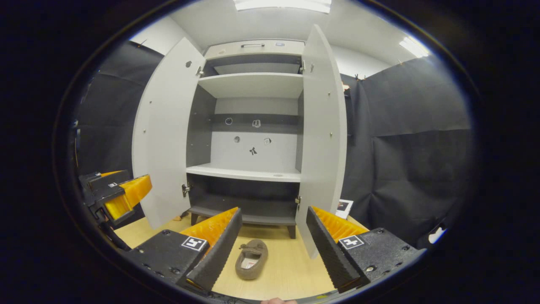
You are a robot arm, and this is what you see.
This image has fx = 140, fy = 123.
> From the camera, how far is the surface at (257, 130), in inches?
28.0 in
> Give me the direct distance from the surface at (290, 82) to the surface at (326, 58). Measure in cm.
32.2 cm
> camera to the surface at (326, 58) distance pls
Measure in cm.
20.3 cm
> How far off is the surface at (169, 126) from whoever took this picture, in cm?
34.5 cm
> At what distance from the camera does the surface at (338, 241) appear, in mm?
66 mm
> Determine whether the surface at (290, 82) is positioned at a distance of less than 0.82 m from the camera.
Yep
